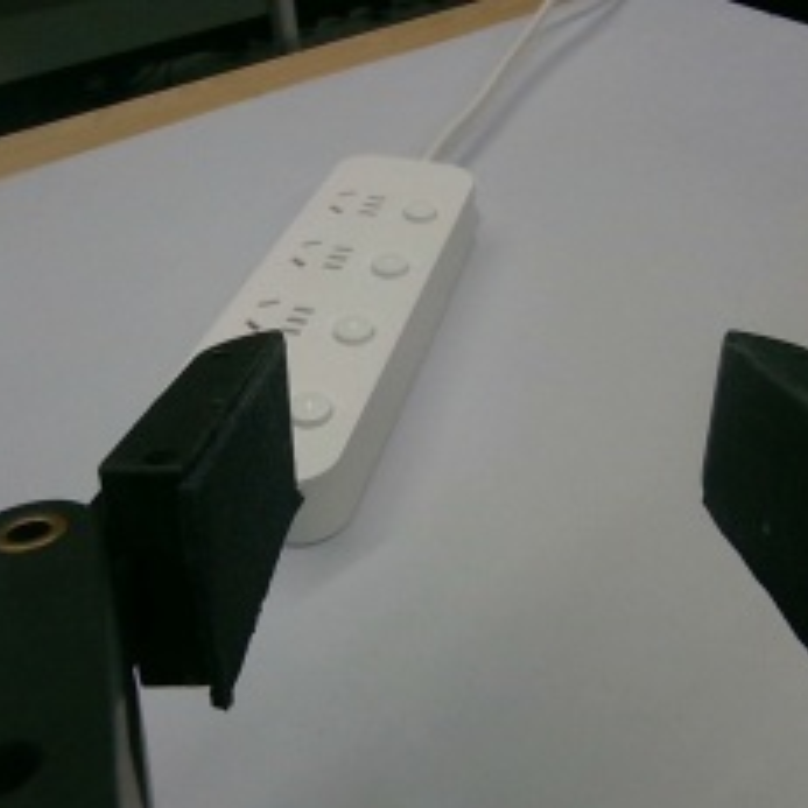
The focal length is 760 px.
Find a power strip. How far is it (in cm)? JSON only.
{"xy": [351, 281], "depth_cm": 29.7}
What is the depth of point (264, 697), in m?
0.213
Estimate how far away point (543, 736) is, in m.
0.205
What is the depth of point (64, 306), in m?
0.339
